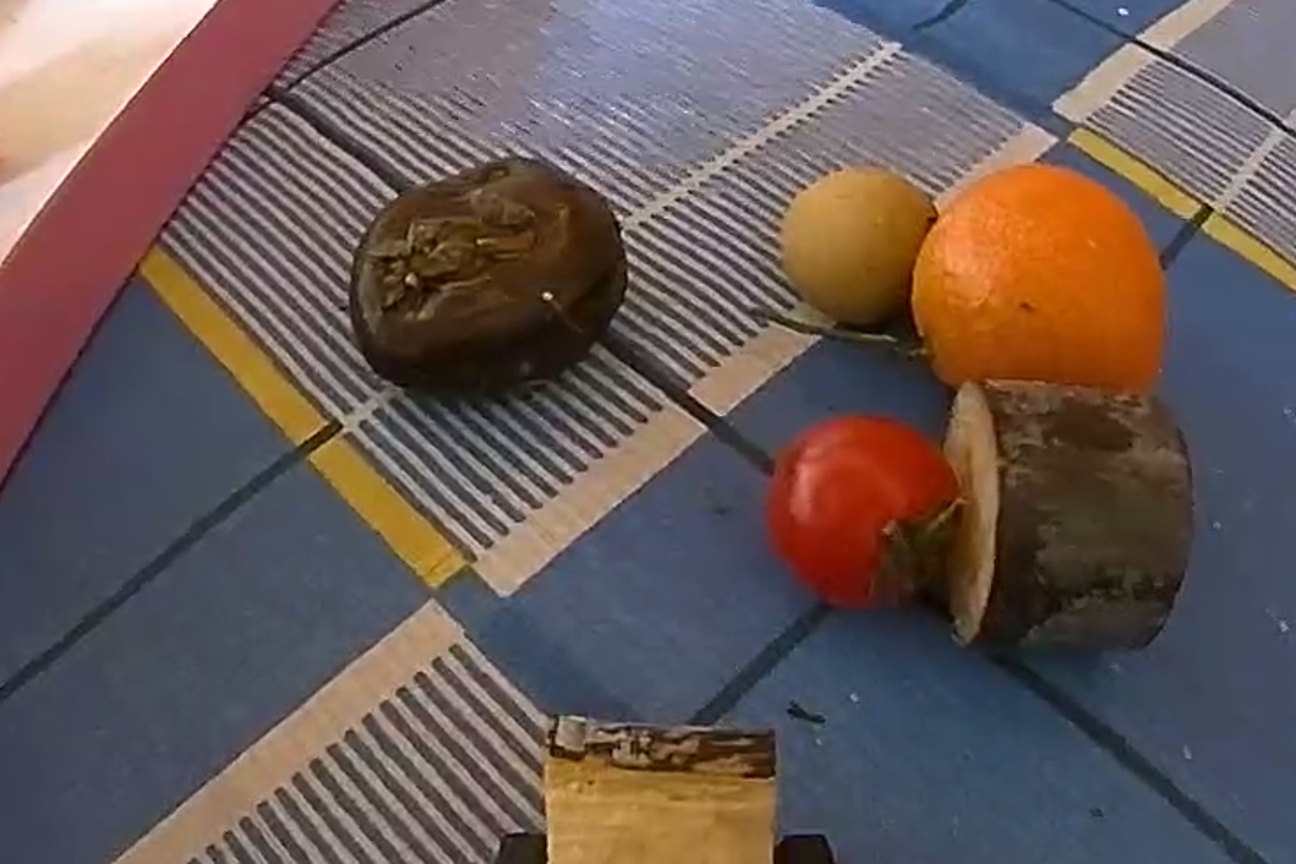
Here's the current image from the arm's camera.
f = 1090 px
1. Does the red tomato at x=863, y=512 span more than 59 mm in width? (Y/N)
N
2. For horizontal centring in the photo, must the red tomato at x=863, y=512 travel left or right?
left
